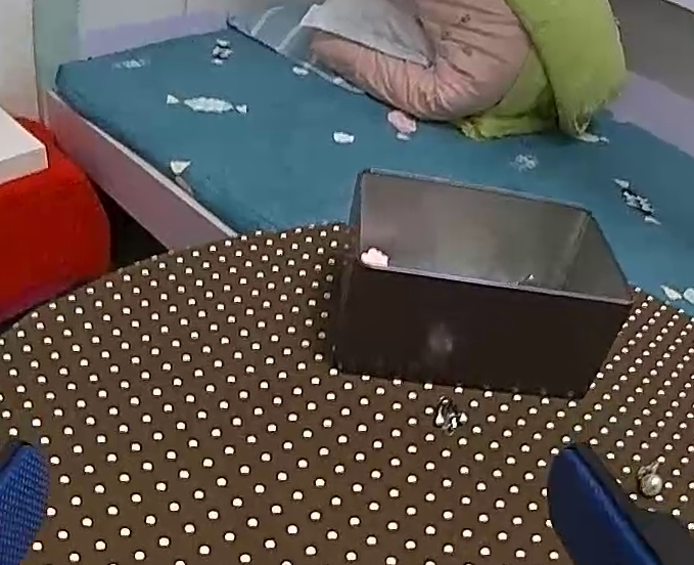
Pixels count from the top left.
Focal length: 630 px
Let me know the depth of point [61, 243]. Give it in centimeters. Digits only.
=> 117
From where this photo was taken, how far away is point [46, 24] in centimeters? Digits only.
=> 121
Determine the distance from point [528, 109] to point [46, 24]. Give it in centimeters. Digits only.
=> 109
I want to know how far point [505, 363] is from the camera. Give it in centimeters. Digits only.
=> 31
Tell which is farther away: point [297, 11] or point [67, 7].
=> point [297, 11]
